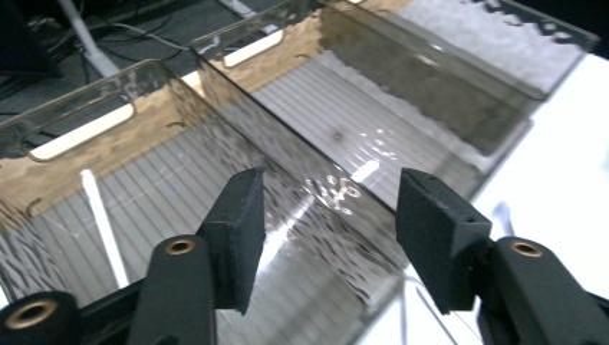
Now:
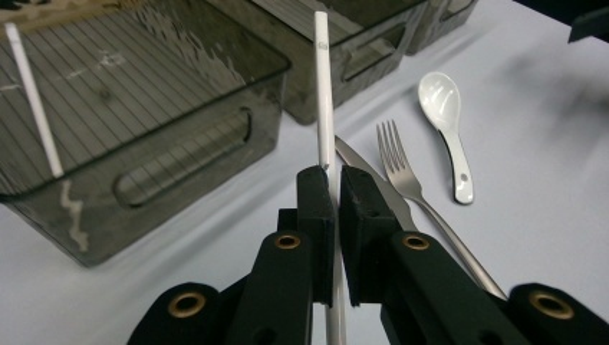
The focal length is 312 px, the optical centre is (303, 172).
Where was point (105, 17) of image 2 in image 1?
[170, 142]
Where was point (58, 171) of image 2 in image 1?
out of view
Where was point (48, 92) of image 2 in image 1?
[130, 255]
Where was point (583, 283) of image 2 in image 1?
out of view
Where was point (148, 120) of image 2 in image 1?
hidden
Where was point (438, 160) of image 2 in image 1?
hidden
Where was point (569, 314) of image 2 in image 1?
on the gripper
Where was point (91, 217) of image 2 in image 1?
out of view
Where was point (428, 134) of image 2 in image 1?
hidden
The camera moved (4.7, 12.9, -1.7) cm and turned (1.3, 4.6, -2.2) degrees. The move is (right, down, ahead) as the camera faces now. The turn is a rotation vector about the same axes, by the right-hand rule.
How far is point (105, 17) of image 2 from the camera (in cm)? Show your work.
In image 1: (170, 142)
Lens distortion: small
Without the rotation = (170, 142) rotated by (-1.3, -4.6, 2.2) degrees = (141, 142)
Shift in y = 142 - 17 = 125 px
Pixels from centre = 142 - 172 = -30 px
Depth = (focal length * move down - pixels from centre * move ahead) / shift = (312 * 12.9 - (-30) * (-1.7)) / 125 = (4024.8 - 51) / 125 = 3973.8 / 125 = 31.8 cm
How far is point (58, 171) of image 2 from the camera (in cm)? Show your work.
In image 1: out of view, so can't triangulate
Depth by eye: about 20.7 cm
